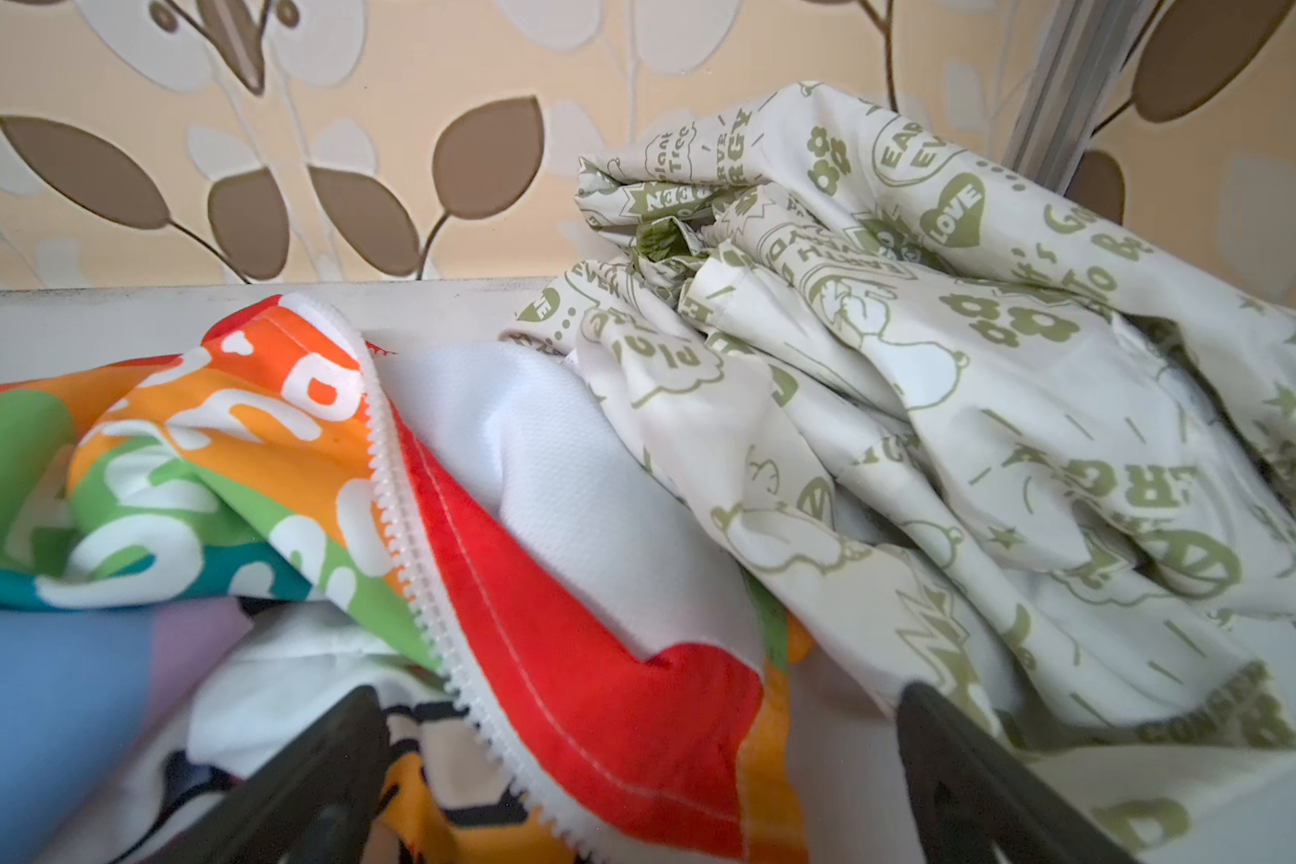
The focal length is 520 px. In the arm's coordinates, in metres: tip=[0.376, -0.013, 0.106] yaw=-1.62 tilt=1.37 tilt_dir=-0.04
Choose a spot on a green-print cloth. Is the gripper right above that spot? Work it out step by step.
Green-print cloth: at (1014, 445)
Where the gripper would land: (634, 751)
Error right in the picture ≈ 0.102 m
Error up in the picture ≈ 0.062 m
Picture right, in the arm's axes = (cos(yaw), sin(yaw)) = (cos(-1.62), sin(-1.62)) = (-0.049, -0.999)
Picture up, in the arm's axes = (-sin(yaw), cos(yaw)) = (0.999, -0.049)
Move = error right · picture right + error up · picture up = 0.102 · (-0.049, -0.999) + 0.062 · (0.999, -0.049) = (0.057, -0.105) m
New position = tip + move = (0.376, -0.013) + (0.057, -0.105) = (0.433, -0.118) m
Length of the move = √(0.057² + (-0.105)²) = 0.119 m
Lined up (within 0.02 m)? 0.119 ≥ 0.02, so no
